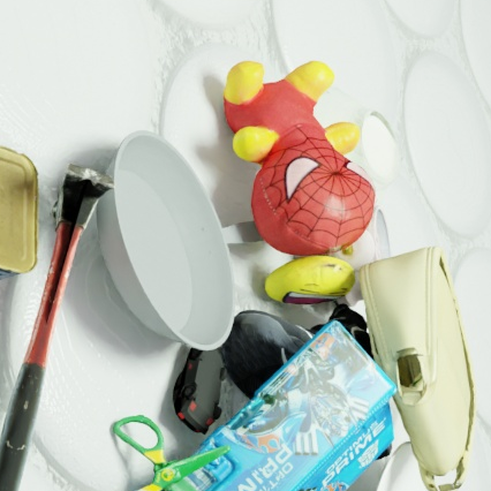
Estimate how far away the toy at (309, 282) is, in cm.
109.4
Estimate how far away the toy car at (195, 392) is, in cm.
98.1
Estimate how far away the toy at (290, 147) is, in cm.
106.1
